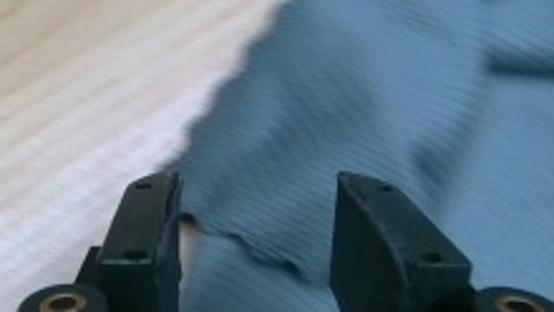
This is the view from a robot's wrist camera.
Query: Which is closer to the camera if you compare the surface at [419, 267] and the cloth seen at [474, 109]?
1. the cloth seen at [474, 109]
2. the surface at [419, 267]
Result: 2. the surface at [419, 267]
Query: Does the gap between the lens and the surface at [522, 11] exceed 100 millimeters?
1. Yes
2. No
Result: 1. Yes
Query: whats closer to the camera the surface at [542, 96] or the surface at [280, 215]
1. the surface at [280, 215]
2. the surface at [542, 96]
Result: 1. the surface at [280, 215]
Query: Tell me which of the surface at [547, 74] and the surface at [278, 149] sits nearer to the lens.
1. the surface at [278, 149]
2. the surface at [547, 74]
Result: 1. the surface at [278, 149]
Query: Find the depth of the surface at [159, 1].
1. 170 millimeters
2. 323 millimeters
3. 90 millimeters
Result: 1. 170 millimeters
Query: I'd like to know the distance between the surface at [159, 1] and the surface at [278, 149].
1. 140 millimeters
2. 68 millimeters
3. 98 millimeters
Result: 2. 68 millimeters
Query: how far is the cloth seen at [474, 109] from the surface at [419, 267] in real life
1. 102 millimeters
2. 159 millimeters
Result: 1. 102 millimeters
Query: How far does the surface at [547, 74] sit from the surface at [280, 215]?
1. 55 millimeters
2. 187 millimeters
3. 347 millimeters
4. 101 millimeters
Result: 4. 101 millimeters
